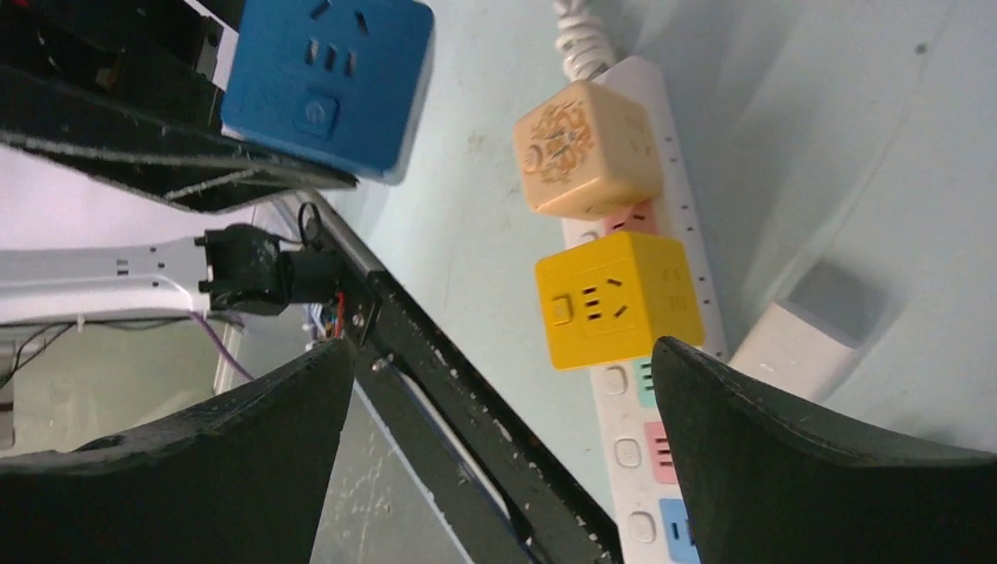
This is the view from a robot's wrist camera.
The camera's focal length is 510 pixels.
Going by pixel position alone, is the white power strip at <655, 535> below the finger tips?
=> Yes.
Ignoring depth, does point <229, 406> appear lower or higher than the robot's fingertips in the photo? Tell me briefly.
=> In the photo, point <229, 406> appears lower than the robot's fingertips.
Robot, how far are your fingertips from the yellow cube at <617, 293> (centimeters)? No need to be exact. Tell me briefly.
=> About 10 centimeters.
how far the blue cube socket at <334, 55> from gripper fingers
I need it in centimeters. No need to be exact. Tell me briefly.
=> Looks like 11 centimeters.
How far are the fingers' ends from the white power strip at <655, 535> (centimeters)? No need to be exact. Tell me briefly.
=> Looks like 20 centimeters.
